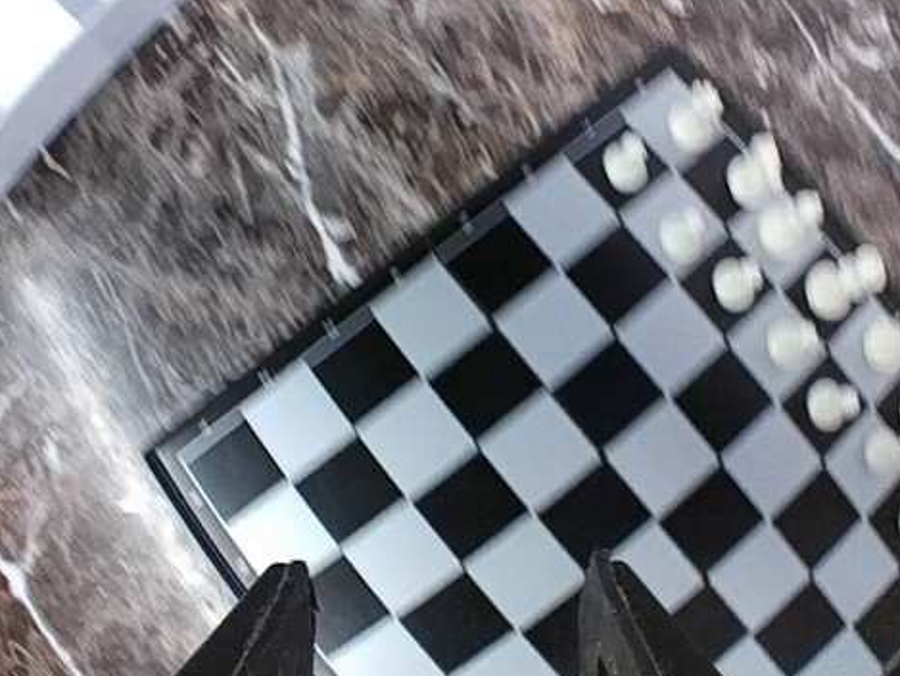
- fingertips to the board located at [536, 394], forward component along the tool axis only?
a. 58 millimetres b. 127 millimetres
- b
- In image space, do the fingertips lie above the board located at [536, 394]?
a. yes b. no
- b
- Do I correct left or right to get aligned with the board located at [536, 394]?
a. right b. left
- a
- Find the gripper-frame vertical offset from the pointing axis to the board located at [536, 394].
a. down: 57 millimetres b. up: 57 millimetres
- a
